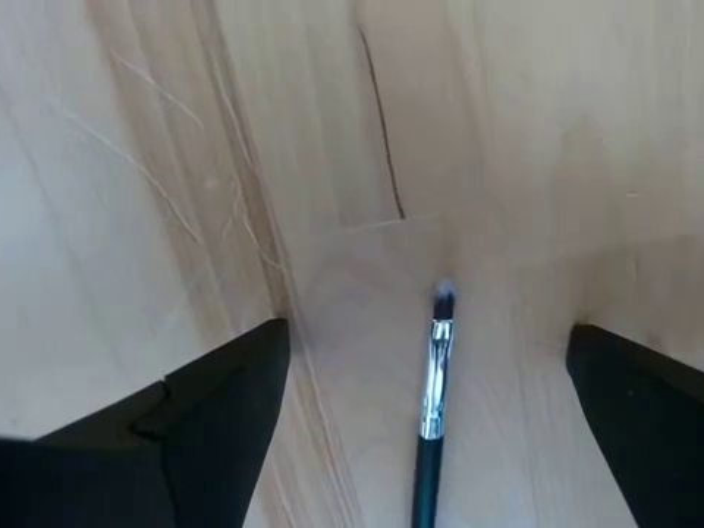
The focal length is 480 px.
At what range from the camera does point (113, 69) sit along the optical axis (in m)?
0.091

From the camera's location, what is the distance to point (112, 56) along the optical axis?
0.090 m

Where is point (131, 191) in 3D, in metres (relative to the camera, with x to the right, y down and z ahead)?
(-0.044, -0.015, 0.098)

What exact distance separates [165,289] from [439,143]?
0.065 metres

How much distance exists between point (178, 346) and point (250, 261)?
27 millimetres

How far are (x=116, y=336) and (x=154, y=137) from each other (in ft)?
0.150

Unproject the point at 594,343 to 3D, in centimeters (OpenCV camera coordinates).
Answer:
(4.9, 1.6, 9.2)

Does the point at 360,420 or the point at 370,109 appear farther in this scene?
the point at 360,420

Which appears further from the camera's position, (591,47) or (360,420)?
(360,420)

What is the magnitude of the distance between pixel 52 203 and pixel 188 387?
5.5 centimetres

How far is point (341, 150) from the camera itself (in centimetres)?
9.2

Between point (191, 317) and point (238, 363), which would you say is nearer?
point (238, 363)

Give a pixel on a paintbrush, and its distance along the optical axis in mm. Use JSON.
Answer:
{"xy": [430, 418], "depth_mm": 108}

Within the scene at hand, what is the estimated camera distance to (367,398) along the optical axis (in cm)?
11.0

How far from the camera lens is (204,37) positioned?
3.45 inches

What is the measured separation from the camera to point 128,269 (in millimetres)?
104

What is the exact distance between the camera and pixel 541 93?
3.35 inches

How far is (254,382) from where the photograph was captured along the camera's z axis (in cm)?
8.7
